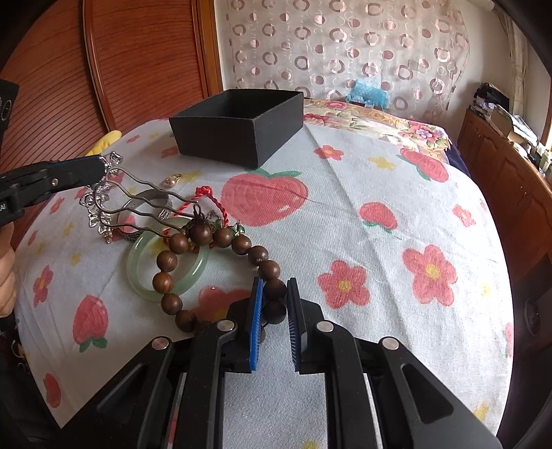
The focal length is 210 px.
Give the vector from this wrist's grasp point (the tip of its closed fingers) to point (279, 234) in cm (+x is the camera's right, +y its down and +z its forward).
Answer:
(0.2, -3.5, 2.6)

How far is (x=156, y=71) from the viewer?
0.699 m

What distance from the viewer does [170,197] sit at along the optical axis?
192mm

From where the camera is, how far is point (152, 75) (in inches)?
27.22

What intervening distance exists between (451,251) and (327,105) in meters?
1.244

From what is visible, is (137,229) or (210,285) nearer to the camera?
(210,285)

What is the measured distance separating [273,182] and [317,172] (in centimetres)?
4.7

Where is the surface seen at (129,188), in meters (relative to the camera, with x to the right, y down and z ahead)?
(-0.176, -0.054, 0.210)

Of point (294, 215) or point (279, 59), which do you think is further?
point (279, 59)

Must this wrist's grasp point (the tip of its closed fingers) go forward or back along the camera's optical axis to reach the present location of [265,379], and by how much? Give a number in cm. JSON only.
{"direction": "back", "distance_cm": 3.6}

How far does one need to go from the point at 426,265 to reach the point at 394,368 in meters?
0.111

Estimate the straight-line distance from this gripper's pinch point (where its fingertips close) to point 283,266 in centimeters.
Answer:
1.8

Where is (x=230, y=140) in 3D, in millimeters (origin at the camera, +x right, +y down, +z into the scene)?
(-44, -92, 194)

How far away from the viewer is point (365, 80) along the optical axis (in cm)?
139.7

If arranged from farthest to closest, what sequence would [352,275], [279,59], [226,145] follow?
[279,59] → [226,145] → [352,275]

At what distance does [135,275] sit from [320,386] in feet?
0.480

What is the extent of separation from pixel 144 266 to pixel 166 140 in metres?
0.243

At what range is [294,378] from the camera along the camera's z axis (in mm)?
93

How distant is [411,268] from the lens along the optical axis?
13.0 cm

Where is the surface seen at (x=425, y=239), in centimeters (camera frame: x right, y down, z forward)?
(12.5, 0.5, 14.5)

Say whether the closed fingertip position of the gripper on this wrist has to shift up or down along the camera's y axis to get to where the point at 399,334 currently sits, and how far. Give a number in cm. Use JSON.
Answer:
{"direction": "down", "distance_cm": 2.5}

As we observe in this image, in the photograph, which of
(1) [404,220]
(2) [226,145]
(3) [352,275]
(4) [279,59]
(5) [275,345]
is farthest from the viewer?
(4) [279,59]

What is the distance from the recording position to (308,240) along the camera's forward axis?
0.495 feet

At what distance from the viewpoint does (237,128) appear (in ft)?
0.589

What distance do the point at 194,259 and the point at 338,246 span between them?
102mm

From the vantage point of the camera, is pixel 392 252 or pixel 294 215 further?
pixel 294 215

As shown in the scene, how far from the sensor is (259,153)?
7.78 inches
